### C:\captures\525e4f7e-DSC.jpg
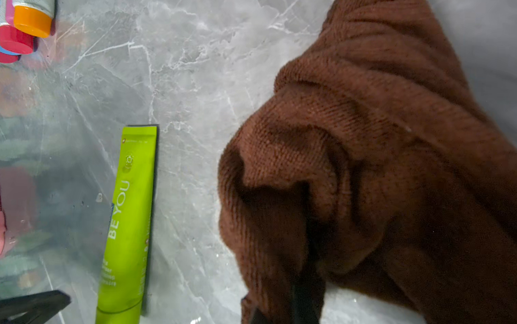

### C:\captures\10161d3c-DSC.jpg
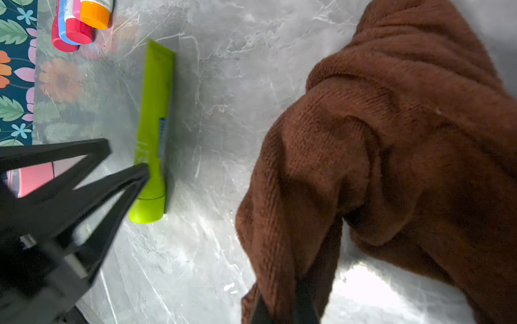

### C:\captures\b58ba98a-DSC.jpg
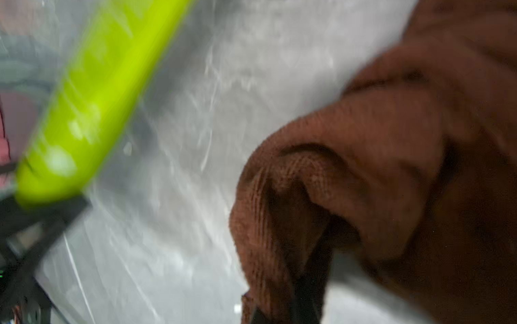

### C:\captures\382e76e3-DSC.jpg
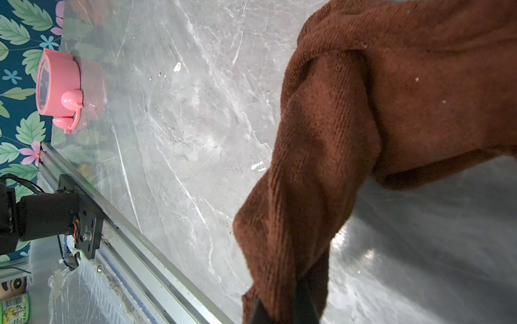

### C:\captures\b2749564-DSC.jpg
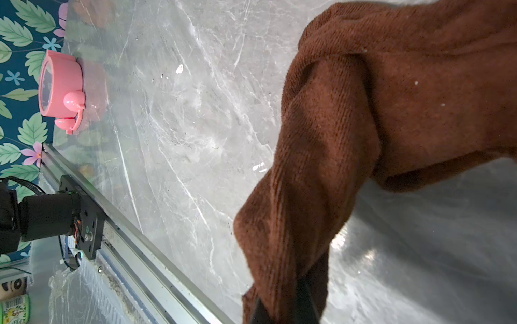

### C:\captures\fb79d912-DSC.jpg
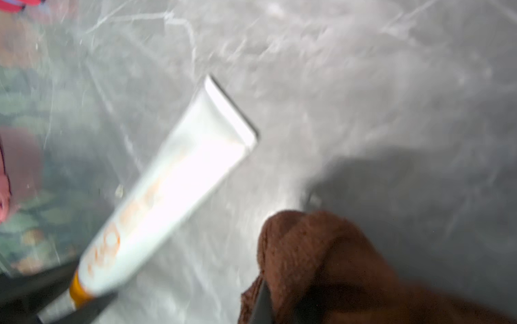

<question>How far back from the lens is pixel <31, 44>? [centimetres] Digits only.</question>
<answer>29.3</answer>
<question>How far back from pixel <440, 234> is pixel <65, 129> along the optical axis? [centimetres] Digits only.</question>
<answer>17.3</answer>
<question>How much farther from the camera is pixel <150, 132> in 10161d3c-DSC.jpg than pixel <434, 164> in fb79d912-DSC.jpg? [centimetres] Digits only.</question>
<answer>12.3</answer>
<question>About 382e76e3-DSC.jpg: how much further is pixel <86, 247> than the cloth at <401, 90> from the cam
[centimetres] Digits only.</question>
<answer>28.2</answer>
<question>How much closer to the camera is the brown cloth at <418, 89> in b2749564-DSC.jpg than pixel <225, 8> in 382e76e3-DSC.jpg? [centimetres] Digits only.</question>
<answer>10.8</answer>
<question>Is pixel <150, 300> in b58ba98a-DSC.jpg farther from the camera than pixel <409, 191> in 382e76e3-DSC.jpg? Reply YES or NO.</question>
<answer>YES</answer>
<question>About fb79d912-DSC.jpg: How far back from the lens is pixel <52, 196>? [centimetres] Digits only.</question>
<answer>29.3</answer>
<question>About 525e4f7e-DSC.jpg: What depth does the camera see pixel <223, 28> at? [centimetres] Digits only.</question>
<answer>14.6</answer>
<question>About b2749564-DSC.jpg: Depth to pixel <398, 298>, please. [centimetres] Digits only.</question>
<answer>12.4</answer>
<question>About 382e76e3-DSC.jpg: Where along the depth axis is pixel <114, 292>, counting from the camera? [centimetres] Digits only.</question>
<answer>33.9</answer>
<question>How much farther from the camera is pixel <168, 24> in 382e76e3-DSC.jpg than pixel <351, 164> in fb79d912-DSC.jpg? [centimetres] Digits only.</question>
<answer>16.2</answer>
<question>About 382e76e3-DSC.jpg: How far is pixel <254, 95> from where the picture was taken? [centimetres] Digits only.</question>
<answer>18.4</answer>
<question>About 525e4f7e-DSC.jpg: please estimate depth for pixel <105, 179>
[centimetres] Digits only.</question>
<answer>23.3</answer>
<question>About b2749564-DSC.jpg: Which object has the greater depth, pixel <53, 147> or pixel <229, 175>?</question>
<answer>pixel <53, 147></answer>
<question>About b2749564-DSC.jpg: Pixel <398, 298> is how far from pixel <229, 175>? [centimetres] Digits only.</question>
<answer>14.3</answer>
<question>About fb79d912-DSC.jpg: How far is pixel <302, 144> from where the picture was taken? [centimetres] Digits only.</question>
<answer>11.4</answer>
